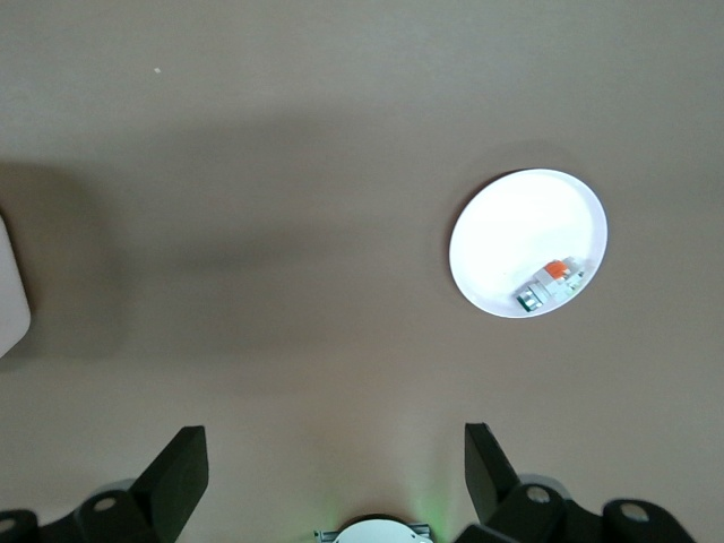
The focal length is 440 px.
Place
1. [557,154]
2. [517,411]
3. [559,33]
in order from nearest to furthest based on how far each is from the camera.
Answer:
1. [559,33]
2. [557,154]
3. [517,411]

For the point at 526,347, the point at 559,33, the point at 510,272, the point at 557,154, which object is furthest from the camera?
the point at 526,347

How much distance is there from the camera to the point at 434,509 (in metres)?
0.707

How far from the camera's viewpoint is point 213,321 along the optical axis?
55.7cm

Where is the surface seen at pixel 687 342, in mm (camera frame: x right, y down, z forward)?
(444, 95, 596)

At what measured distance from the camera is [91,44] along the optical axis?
16.95 inches

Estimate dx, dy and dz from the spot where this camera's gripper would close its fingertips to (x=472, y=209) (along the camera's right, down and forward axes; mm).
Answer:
(134, -132, 336)

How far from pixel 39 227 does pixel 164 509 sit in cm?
51.3

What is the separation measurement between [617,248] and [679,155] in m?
0.122

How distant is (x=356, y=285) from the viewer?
1.784 ft

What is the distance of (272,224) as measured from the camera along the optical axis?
0.509 meters

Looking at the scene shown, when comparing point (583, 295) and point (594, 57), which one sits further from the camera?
point (583, 295)

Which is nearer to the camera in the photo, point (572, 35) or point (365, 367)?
point (572, 35)

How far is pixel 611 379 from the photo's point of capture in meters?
0.616

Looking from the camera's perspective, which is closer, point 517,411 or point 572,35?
point 572,35

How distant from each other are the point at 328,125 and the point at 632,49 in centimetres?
32.6

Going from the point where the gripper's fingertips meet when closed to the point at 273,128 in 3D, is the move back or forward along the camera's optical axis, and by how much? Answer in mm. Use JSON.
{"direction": "forward", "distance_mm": 304}

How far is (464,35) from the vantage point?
1.442 feet

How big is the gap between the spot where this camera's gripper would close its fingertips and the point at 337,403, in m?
0.468

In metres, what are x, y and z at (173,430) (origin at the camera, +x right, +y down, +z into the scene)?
(-0.273, 0.225, 0.622)

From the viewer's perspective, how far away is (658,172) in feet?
1.647

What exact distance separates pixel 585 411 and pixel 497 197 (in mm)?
363

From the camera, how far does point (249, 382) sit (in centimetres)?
59.5

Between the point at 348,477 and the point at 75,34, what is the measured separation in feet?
2.154

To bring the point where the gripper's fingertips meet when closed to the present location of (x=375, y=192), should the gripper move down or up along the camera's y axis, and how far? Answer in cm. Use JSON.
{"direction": "up", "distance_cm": 15.1}

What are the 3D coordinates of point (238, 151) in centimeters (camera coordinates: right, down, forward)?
(-13.8, -13.3, 47.6)

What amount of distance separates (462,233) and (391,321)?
14.5cm
